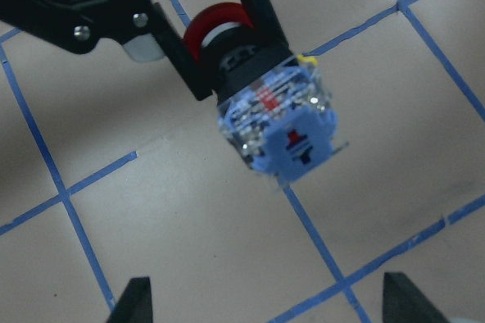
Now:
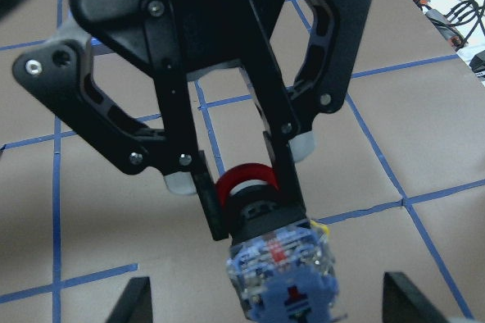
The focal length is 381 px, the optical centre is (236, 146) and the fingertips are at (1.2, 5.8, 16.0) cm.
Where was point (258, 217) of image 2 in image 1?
[240, 66]
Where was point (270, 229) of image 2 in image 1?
[256, 77]
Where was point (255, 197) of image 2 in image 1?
[230, 45]
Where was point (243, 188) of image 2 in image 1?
[215, 37]
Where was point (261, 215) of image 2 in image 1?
[242, 62]
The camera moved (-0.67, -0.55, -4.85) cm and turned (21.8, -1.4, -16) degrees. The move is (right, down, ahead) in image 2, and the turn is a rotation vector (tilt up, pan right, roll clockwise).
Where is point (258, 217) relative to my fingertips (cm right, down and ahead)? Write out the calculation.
Match in image 1: (240, 66)
Lens distortion: small
With the camera's turn undone = (240, 66) rotated by (-21.8, 1.4, 16) degrees = (251, 216)
Parallax in x = 251 - 258 = -7 px, too small to triangulate
Estimated depth ≈ 15.9 cm
Right of the camera = (x - centre x) * depth / focal length = (258 - 236) * 15.9 / 381 = 0.9 cm
Down from the camera = (y - centre y) * depth / focal length = (217 - 146) * 15.9 / 381 = 3.0 cm
From the fingertips = (right, down, depth) - fingertips = (0.9, 3.0, 15.9) - (1.2, 5.8, 16.0) = (-0.3, -2.8, -0.1) cm
Between the fingers? no
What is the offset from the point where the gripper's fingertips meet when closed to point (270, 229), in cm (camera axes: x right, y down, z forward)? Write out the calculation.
Match in image 1: (256, 77)
Lens distortion: small
With the camera's turn undone = (256, 77) rotated by (-21.8, 1.4, 16) degrees = (263, 232)
Parallax in x = 263 - 270 = -7 px, too small to triangulate
Estimated depth ≈ 14.5 cm
Right of the camera = (x - centre x) * depth / focal length = (270 - 236) * 14.5 / 381 = 1.3 cm
Down from the camera = (y - centre y) * depth / focal length = (229 - 146) * 14.5 / 381 = 3.2 cm
From the fingertips = (right, down, depth) - fingertips = (1.3, 3.2, 14.5) - (1.2, 5.8, 16.0) = (0.1, -2.6, -1.5) cm
Between the fingers? no
